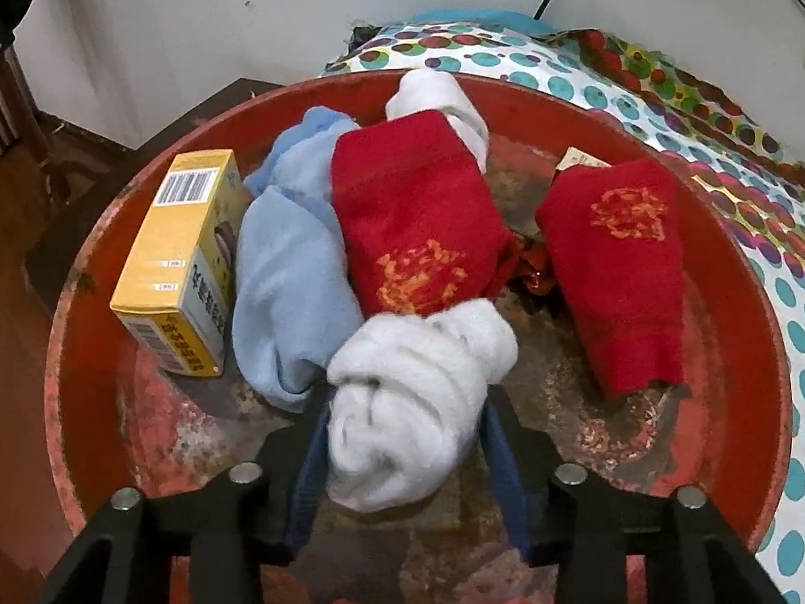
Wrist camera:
Q: Assess: is the rolled white sock at (407, 411) too wide for a finger spread of 2in? Answer in JSON.
A: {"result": false}
Q: Across the image, toward the yellow box at (178, 261), which way does the rolled white sock at (407, 411) need to go? Left or right? Answer in JSON.
A: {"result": "left"}
Q: Which direction on screen, down or up, brings the rolled white sock at (407, 411) to the light blue sock at (293, 281)? Answer in JSON.
A: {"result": "up"}
Q: To land on the yellow box at (178, 261), should the rolled white sock at (407, 411) move up or down on screen? Answer in JSON.
A: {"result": "up"}
